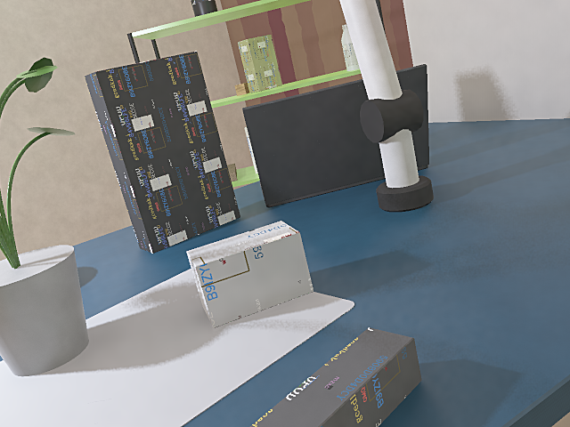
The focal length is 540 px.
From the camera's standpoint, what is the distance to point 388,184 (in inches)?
32.97

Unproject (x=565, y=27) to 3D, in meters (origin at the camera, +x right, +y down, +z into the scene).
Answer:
(0.581, -0.387, 1.114)

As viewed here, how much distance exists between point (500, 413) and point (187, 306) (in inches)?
15.67

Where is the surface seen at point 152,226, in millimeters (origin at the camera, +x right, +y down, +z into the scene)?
(-223, 22, 906)

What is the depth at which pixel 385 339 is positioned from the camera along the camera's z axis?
0.412m

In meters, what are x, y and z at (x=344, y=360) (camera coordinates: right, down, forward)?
(0.044, 0.109, 0.397)

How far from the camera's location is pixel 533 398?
37.1 cm

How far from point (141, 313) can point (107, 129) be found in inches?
13.84

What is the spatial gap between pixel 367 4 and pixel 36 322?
1.988ft

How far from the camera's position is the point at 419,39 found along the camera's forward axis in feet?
4.782

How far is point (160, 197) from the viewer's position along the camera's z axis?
91.0 centimetres

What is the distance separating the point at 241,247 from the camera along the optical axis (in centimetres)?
58.8

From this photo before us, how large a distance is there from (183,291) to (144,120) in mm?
322

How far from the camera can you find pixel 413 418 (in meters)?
0.378

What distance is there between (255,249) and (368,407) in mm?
250

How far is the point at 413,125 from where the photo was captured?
0.805m

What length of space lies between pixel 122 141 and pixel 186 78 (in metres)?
0.159

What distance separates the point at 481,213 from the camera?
73.8 centimetres
